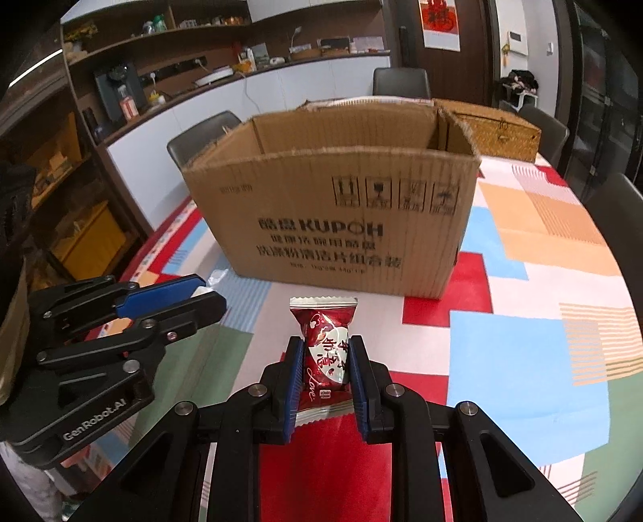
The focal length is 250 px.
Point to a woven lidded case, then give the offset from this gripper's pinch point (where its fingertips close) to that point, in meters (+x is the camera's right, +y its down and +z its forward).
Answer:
(494, 128), offset (0.364, -0.356, 0.241)

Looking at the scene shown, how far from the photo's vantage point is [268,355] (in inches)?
8.81

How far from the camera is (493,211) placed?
30.3cm

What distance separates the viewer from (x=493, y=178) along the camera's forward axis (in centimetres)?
36.0

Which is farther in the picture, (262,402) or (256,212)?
(256,212)

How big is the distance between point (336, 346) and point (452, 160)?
120mm

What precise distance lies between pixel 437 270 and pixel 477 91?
2.540m

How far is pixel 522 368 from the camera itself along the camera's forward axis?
16.6cm

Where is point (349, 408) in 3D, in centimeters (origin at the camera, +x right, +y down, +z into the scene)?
(1.1, 6.0, 10.2)

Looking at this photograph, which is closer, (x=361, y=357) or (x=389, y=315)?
(x=361, y=357)

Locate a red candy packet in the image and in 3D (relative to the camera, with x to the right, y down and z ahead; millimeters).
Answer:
(326, 345), at (1, 30, 106)

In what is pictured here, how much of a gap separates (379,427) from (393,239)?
0.142 meters

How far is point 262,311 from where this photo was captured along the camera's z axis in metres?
0.258

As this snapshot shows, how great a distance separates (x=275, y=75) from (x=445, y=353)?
2.147 metres

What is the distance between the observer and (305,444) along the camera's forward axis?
6.53 inches

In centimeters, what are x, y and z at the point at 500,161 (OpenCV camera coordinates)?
(38.8, -25.6, 40.2)

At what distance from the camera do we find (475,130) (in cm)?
38.8

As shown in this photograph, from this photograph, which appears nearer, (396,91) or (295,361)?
(295,361)

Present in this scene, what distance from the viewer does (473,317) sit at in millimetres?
210
